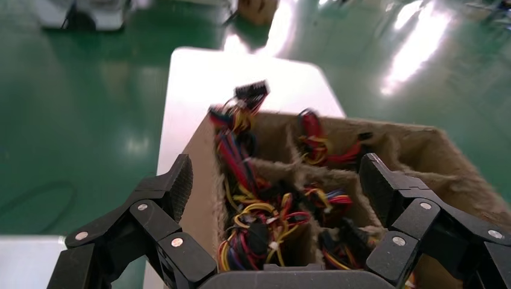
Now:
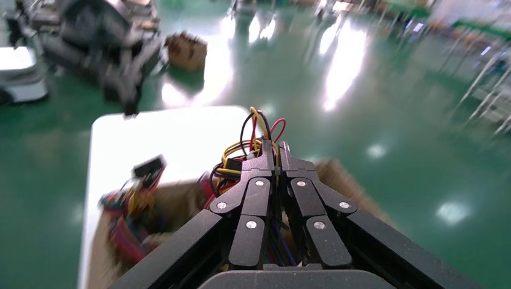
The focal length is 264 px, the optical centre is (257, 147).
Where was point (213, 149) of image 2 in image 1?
[284, 100]
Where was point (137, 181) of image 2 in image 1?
[241, 101]
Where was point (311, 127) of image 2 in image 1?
[371, 106]
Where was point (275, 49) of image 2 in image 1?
[346, 16]
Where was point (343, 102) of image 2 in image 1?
[410, 86]
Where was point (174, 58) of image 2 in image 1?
[243, 8]
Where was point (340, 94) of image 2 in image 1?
[409, 77]
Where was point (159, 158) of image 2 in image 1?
[264, 83]
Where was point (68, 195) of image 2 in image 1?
[130, 123]
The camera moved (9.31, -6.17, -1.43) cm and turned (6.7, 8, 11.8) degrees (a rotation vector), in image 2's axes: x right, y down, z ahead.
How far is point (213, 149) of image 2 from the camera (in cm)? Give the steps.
Same point in image 1: (284, 100)
Lens distortion: small
Without the rotation = (284, 100) rotated by (-6.7, -8, -11.8) degrees = (240, 131)
Parallax in x = 240 - 213 = 27 px
Pixels from centre = 240 - 257 = -17 px
Depth = (focal length · move right - pixels from centre · move ahead) / parallax = (264 · 9.31 - (-17) · (-1.43)) / 27 = (2457.84 - 24.31) / 27 = 2433.53 / 27 = 90.1 cm
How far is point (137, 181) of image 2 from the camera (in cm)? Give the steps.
Same point in image 1: (241, 101)
Lens distortion: small
Without the rotation = (241, 101) rotated by (-6.7, -8, -11.8) degrees = (198, 140)
Parallax in x = 198 - 137 = 61 px
Pixels from centre = 198 - 257 = -59 px
Depth = (focal length · move right - pixels from centre · move ahead) / parallax = (264 · 9.31 - (-59) · (-1.43)) / 61 = (2457.84 - 84.37) / 61 = 2373.47 / 61 = 38.9 cm
